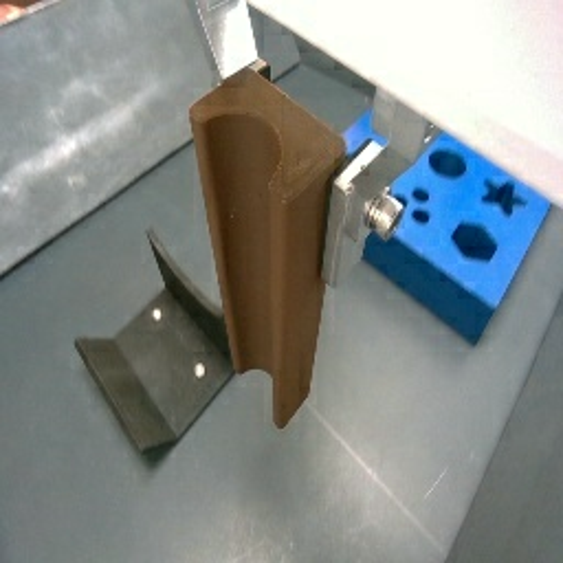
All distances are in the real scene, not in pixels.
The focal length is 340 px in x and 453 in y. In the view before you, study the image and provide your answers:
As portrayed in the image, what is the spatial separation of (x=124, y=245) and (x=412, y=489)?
386 mm

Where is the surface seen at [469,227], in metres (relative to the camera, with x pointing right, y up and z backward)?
(0.206, 0.043, -0.360)

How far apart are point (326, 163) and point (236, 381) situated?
262mm

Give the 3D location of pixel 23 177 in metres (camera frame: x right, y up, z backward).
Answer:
(-0.326, 0.102, -0.439)

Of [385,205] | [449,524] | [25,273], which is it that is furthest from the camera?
[25,273]

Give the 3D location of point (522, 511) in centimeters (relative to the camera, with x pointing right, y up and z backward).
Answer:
(17.5, -12.2, -24.1)

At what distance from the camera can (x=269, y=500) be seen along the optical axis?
28.6 centimetres

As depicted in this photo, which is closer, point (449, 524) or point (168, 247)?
point (449, 524)

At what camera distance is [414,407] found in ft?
1.039

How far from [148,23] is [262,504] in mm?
534

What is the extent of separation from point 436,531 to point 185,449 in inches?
8.48

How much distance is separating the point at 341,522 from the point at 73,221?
0.431 m

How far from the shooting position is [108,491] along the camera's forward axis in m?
0.297

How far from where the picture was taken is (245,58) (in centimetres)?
12.8

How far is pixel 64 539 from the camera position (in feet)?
0.920

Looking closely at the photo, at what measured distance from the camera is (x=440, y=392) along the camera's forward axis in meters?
0.322

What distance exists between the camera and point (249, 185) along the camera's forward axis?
0.450 ft

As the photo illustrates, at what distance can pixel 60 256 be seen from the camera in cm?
44.1

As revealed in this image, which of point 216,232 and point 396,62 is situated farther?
point 216,232

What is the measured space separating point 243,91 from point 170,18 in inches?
20.29

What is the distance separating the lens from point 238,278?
0.176m

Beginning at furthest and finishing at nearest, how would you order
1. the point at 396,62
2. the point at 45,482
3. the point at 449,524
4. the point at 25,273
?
the point at 25,273, the point at 45,482, the point at 449,524, the point at 396,62

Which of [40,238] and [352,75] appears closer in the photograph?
[40,238]
